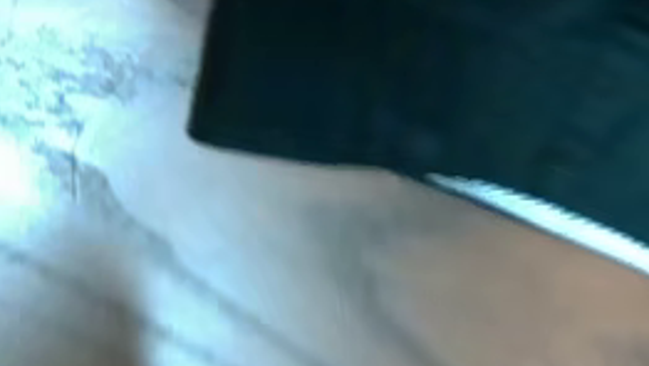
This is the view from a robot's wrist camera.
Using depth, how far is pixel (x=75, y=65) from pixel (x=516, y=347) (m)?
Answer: 0.151 m or so.
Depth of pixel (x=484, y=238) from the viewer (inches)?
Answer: Approximately 9.0 in.
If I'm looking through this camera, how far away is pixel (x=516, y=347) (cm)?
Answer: The depth is 24.5 cm.
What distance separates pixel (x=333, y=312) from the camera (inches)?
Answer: Pixel (x=333, y=312) sits about 9.1 in away.
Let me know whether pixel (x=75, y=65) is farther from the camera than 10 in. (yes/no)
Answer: no
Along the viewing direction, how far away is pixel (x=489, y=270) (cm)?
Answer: The depth is 23.3 cm.
